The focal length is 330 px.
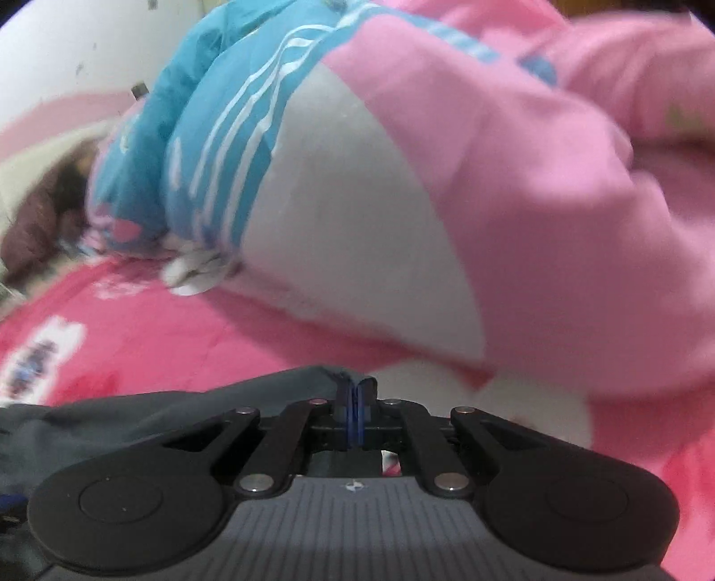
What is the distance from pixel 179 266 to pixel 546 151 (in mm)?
489

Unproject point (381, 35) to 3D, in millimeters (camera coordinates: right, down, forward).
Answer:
(10, -107, 99)

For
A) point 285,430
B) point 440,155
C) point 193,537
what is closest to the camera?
point 193,537

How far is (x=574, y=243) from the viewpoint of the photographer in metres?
0.104

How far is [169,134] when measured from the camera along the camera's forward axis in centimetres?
34.1

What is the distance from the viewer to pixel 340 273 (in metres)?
0.193

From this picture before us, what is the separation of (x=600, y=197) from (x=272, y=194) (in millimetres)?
162

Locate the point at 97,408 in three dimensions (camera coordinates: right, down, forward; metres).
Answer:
(-0.212, 0.083, 0.202)

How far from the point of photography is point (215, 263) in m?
0.419

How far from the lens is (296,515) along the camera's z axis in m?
0.048

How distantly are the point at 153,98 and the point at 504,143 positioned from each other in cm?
45.0

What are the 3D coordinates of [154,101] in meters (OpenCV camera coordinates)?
(-0.268, -0.272, 0.318)

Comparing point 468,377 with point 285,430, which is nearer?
point 285,430

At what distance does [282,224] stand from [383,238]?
0.231ft

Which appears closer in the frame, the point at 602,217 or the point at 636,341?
the point at 602,217

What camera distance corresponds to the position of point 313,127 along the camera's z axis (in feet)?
0.429

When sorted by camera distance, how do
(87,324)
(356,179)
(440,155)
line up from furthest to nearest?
(87,324), (356,179), (440,155)

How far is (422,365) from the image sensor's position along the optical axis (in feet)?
0.808

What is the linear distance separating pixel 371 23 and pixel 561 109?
83mm

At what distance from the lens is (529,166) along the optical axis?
9.2 cm

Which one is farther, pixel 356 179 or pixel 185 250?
pixel 185 250

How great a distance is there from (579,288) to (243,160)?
193 millimetres

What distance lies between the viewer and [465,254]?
0.441 feet
